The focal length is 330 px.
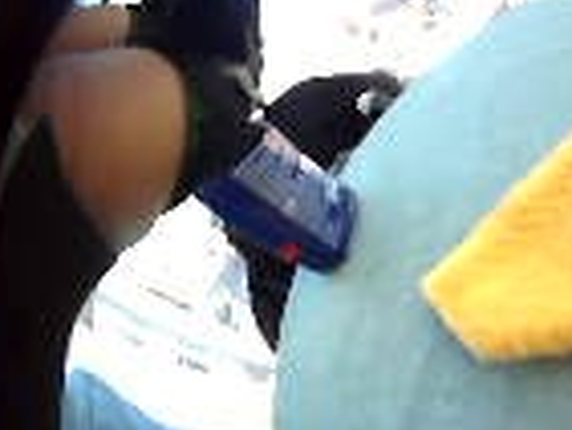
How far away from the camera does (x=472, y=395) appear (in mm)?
108

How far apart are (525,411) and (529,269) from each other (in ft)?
0.189

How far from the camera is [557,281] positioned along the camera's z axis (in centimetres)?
8.4

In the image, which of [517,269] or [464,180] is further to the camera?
[464,180]

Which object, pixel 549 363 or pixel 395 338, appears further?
pixel 395 338

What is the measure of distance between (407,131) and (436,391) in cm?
25.6

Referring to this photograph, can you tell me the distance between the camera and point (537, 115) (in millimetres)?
166

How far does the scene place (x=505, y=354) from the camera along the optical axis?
0.094 meters

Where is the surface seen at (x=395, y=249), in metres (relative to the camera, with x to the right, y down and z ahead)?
(0.073, 0.023, 0.215)

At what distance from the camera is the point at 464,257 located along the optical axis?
0.136 m

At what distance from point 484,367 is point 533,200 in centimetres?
7.8

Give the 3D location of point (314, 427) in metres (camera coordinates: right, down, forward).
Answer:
(0.004, 0.133, 0.197)

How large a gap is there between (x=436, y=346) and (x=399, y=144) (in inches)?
8.77

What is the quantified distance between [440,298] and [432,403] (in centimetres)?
5.0

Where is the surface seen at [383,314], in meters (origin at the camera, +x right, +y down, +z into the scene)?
(0.056, 0.059, 0.189)

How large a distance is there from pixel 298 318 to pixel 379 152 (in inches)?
7.16

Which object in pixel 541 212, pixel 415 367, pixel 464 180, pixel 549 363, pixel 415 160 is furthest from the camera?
pixel 415 160

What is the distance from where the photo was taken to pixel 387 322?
0.597 feet

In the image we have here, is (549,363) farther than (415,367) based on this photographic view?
No

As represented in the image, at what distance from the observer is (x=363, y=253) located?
251 millimetres

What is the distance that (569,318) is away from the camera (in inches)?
2.81

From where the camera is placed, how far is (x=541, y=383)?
0.083 meters

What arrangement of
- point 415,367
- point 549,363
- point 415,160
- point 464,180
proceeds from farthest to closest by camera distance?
1. point 415,160
2. point 464,180
3. point 415,367
4. point 549,363
